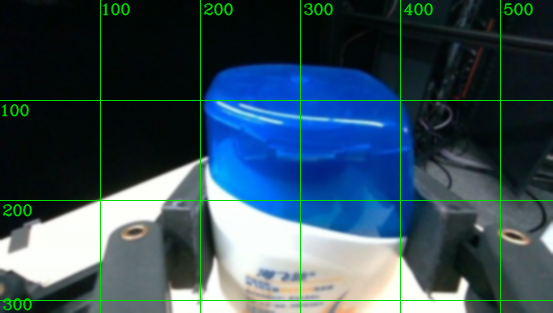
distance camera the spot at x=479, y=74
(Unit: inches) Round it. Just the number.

56

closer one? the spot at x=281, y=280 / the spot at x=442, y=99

spot at x=281, y=280

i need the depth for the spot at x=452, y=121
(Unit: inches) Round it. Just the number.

59

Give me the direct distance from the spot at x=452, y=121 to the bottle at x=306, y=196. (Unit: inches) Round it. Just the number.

67

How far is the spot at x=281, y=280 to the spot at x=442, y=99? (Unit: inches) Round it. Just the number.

65

